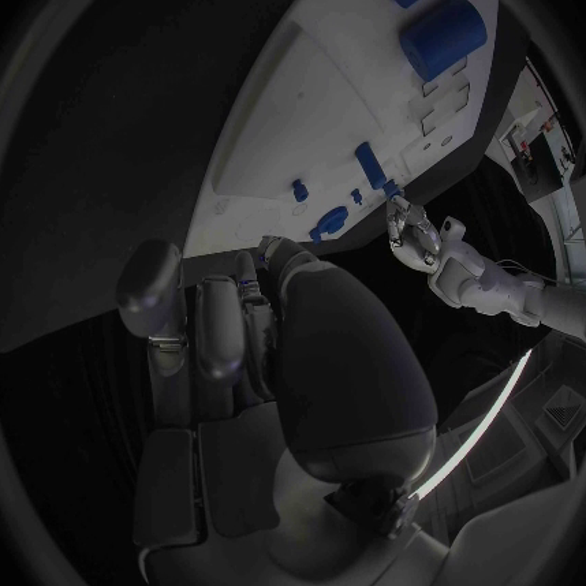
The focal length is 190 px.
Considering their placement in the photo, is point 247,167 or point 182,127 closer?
point 182,127

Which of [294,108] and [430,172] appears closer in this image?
[294,108]

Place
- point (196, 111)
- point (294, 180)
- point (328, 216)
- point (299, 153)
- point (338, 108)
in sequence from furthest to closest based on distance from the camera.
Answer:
point (328, 216) → point (294, 180) → point (299, 153) → point (338, 108) → point (196, 111)

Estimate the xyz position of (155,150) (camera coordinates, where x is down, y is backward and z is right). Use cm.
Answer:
(-7.4, -8.6, -8.9)

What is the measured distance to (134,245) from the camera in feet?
0.458

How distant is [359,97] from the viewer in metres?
0.100

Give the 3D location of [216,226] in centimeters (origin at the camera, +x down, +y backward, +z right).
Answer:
(-5.8, -18.4, -8.2)

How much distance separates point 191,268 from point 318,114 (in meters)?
0.231

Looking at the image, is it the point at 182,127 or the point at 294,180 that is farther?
the point at 294,180

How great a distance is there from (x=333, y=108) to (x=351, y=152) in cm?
6.1

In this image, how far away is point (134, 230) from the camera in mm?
125

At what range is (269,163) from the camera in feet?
0.411

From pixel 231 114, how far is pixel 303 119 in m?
0.047

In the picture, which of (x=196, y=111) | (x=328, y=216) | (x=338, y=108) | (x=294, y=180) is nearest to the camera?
(x=196, y=111)

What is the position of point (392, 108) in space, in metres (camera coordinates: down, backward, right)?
(-0.144, -0.130, 0.098)

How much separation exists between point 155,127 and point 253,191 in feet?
0.284

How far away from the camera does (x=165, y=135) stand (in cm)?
8.2

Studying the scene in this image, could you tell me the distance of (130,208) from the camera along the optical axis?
106mm

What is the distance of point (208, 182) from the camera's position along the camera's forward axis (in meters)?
0.128

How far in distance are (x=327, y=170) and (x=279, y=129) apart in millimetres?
80

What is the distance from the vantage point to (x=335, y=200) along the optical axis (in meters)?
0.267

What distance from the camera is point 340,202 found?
11.36 inches

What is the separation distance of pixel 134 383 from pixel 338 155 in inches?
40.19
